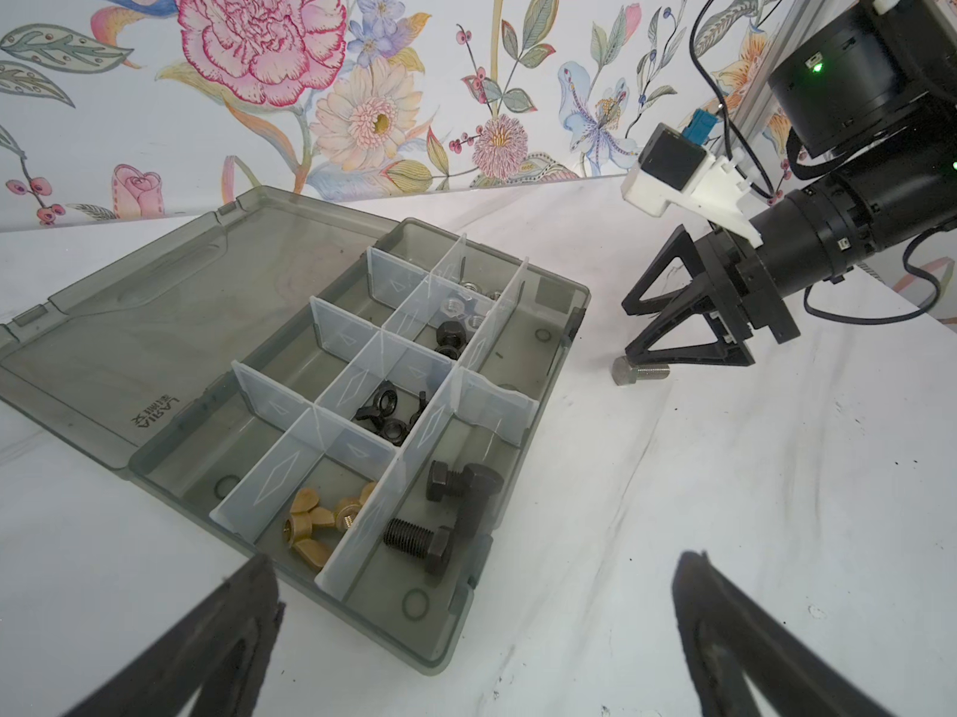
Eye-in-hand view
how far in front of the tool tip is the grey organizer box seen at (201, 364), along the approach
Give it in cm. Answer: Around 22.0 centimetres forward.
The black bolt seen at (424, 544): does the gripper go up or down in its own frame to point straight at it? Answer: In the gripper frame, the vertical direction toward the black bolt seen at (424, 544) is down.
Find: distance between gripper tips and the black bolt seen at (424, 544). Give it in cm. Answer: My estimate: 16.0 centimetres.
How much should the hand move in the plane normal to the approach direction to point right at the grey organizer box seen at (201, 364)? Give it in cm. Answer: Move the gripper 21.5 centimetres left and 6.7 centimetres down.
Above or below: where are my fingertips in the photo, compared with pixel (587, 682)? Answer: In the photo, the fingertips are above pixel (587, 682).
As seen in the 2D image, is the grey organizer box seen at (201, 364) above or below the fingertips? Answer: In the 2D image, the grey organizer box seen at (201, 364) is above the fingertips.
